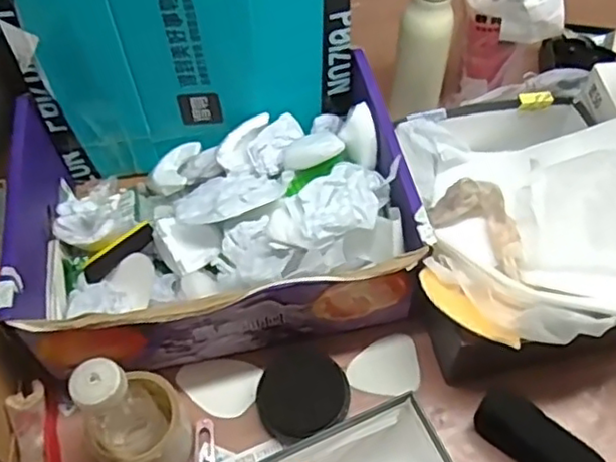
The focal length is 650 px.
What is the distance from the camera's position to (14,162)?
2.270 ft

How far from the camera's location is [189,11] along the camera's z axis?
26.17 inches

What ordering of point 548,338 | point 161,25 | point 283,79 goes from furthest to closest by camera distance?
point 283,79
point 161,25
point 548,338

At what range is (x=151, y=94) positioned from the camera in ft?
2.468

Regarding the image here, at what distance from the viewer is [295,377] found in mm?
660

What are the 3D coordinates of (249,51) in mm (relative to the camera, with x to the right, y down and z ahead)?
(-63, -194, 708)

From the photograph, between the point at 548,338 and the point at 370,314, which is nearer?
the point at 548,338

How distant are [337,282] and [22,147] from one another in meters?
0.371

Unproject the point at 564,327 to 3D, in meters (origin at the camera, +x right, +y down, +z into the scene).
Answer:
(0.235, 0.089, 0.587)

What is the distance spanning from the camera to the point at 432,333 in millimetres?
709

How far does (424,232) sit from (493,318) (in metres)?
0.103

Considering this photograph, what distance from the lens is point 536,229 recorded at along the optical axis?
2.154ft

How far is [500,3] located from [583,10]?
1.806ft

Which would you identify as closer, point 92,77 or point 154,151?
point 92,77

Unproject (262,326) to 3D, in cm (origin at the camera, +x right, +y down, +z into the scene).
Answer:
(-4.6, 9.8, 66.5)

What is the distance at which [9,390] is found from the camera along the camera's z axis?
2.097ft

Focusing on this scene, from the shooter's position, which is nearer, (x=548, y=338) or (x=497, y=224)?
(x=548, y=338)

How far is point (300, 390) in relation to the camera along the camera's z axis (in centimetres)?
65.8

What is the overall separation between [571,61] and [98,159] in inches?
25.45

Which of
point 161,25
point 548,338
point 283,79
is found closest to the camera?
point 548,338

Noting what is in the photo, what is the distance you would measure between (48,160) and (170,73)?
0.186 metres

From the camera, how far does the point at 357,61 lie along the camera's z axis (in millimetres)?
762

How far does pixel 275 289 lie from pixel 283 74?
0.897 feet
